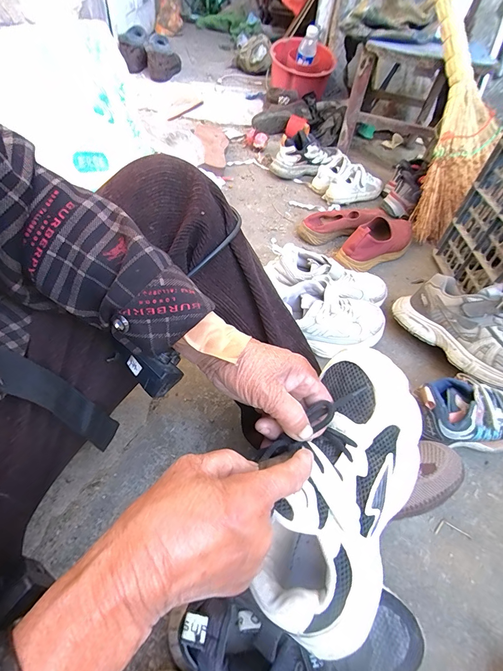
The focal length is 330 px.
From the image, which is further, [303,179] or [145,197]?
[303,179]

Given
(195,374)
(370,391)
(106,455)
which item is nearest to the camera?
(370,391)

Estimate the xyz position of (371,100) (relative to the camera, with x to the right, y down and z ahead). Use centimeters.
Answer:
(44.3, -87.0, 122.2)

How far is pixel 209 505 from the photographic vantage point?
17.1 cm

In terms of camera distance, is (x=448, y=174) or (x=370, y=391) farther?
(x=448, y=174)

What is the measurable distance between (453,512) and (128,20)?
2048 millimetres

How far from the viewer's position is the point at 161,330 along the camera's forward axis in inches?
9.76

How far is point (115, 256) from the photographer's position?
25.0cm

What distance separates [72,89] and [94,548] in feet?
5.522

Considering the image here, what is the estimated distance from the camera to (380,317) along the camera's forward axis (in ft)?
1.841

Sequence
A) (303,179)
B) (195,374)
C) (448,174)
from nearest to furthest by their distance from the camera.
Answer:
(195,374)
(448,174)
(303,179)

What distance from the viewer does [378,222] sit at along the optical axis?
73.7 cm

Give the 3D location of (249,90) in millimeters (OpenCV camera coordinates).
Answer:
(-7, -986, 1332)

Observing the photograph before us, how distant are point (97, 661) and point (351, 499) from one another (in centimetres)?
18.0

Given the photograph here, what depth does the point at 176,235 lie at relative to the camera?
320 mm

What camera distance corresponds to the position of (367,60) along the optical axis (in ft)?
2.872

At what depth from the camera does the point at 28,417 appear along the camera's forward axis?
241 millimetres

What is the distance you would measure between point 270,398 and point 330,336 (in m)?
0.317

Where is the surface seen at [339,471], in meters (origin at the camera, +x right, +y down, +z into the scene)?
(0.069, 0.106, 0.258)

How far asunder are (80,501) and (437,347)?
557 millimetres

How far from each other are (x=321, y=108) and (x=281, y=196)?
22.58 inches

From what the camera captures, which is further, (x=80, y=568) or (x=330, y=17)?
(x=330, y=17)

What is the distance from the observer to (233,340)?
0.262m
